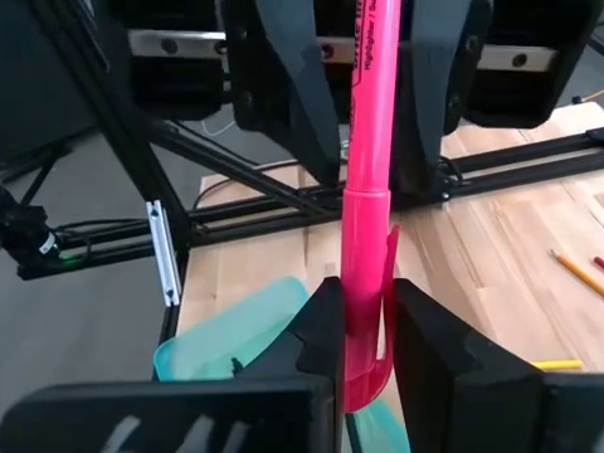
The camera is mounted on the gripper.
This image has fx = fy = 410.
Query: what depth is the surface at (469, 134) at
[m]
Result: 0.738
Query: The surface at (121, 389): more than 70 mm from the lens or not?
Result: no
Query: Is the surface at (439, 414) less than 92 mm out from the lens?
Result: yes
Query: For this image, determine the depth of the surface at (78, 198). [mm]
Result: 2503
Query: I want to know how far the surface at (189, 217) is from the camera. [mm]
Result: 667
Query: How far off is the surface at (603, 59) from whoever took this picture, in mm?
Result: 2470
